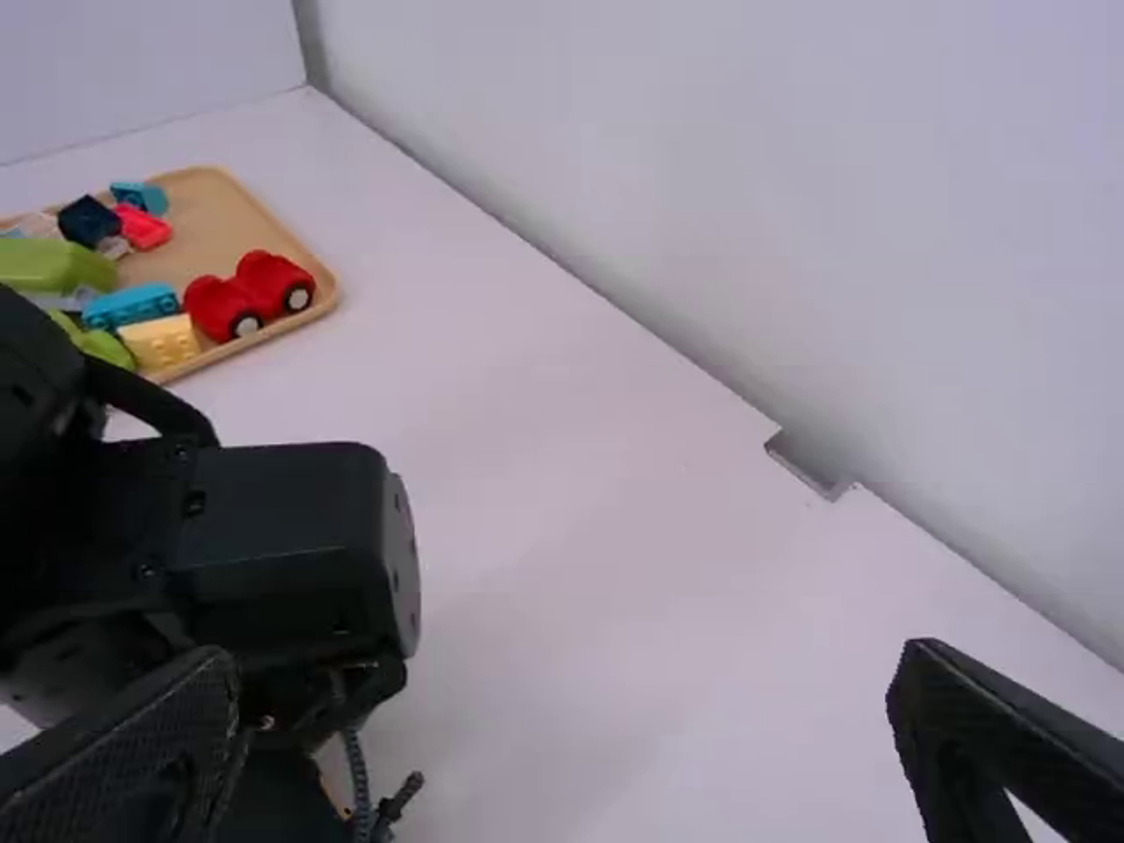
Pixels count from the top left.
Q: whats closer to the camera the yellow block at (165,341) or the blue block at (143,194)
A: yellow block
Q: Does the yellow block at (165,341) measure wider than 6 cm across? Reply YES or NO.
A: NO
